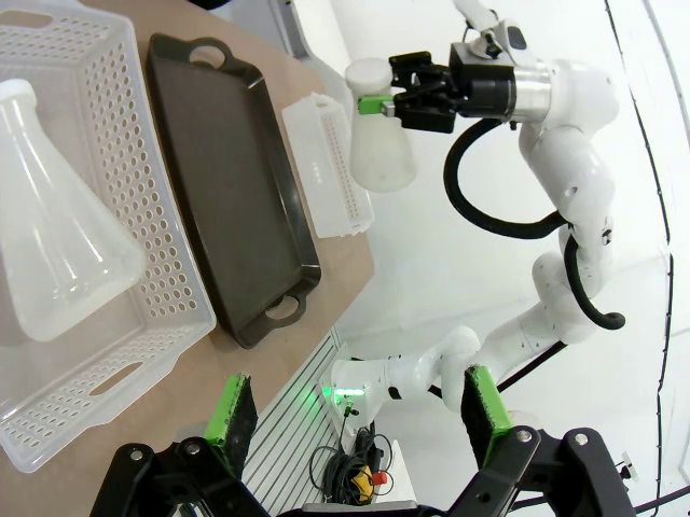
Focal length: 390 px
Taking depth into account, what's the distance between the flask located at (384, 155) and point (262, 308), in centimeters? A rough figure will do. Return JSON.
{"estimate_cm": 26}
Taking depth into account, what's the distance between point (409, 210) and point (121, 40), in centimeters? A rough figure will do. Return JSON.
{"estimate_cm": 155}
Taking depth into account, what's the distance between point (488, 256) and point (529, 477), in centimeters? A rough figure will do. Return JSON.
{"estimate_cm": 170}
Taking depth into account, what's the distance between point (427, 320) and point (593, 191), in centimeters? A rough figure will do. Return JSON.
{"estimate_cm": 151}
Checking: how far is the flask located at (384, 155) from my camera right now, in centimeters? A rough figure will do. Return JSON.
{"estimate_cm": 47}
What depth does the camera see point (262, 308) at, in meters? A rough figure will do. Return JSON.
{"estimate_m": 0.52}
